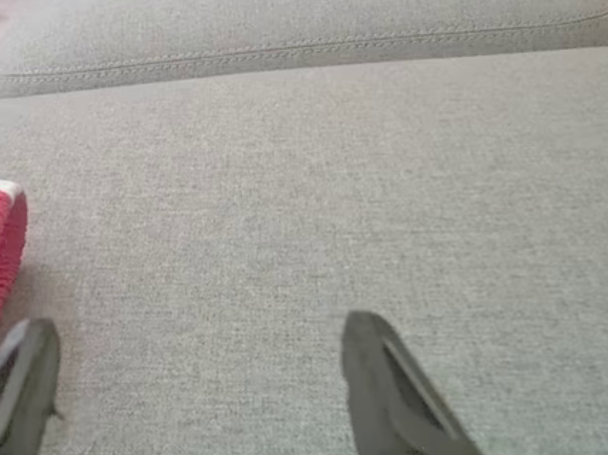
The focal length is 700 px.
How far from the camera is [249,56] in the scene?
0.56 meters

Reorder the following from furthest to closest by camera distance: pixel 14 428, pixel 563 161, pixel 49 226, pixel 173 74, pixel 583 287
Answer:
pixel 173 74
pixel 563 161
pixel 49 226
pixel 583 287
pixel 14 428

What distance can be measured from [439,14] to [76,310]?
1.424 feet

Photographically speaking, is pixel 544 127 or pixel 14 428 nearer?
pixel 14 428

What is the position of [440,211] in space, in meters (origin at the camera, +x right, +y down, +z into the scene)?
(0.046, -0.005, 0.254)

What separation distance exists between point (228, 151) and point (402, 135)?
0.07 metres

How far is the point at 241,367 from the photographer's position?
0.19 metres

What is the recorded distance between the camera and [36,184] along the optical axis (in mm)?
278

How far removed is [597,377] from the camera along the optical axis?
0.624 ft

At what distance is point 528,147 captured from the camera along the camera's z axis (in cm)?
29.5

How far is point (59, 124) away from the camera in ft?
1.11

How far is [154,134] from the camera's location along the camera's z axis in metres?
0.32

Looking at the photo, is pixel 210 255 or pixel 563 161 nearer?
pixel 210 255

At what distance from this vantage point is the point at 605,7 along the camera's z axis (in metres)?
0.59

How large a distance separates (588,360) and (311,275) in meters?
0.08

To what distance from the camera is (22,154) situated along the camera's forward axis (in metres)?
0.31

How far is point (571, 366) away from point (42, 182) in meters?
0.20

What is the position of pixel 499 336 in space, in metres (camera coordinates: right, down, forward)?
(0.053, 0.030, 0.202)

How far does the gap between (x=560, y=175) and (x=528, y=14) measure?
0.34m

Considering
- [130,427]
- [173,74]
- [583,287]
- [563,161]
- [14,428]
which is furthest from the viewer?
[173,74]

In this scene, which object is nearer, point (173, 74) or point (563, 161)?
point (563, 161)

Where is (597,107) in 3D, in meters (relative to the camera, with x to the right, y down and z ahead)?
(0.124, -0.051, 0.328)
